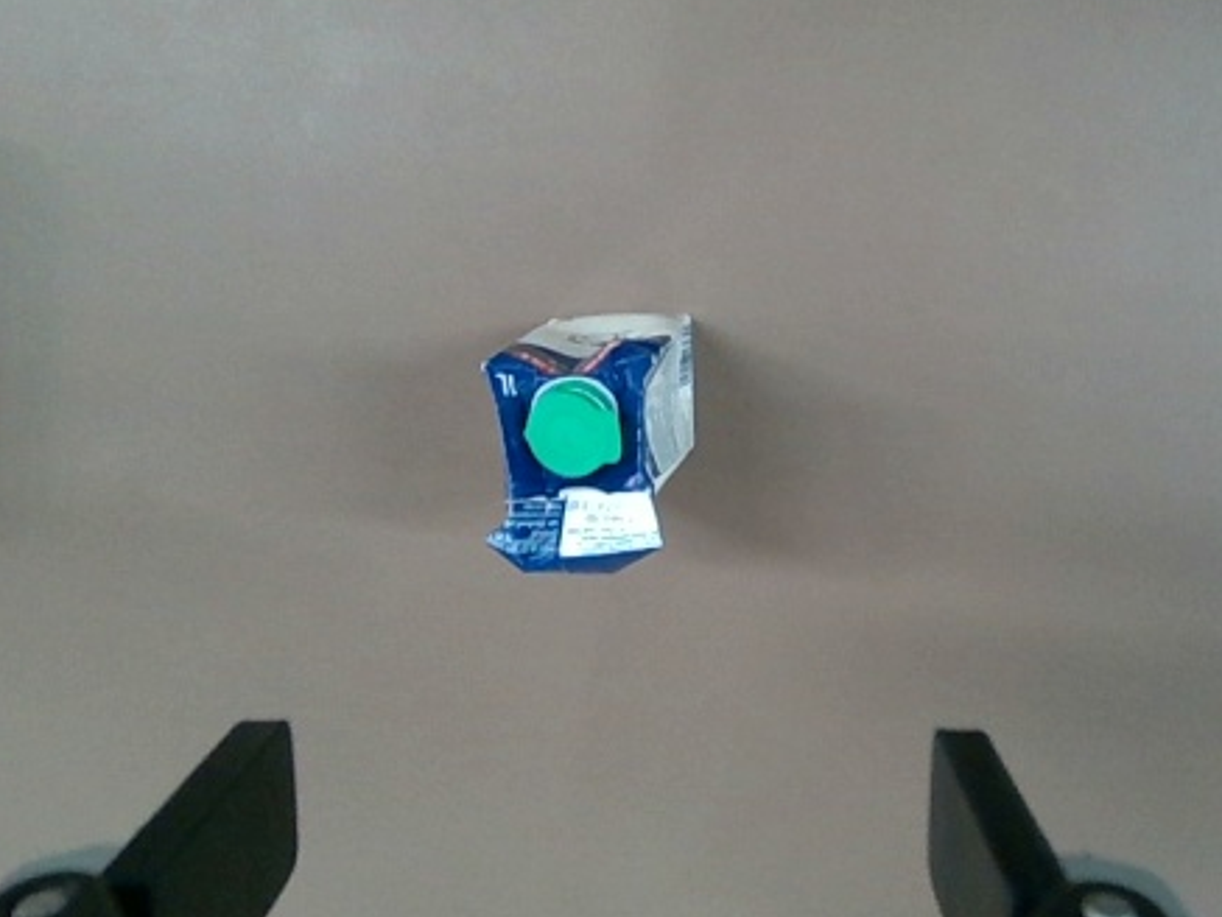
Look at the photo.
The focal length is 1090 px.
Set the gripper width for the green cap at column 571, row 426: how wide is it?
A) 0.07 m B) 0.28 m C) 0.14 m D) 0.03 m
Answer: D)
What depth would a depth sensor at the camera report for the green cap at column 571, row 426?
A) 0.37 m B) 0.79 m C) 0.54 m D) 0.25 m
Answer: A)
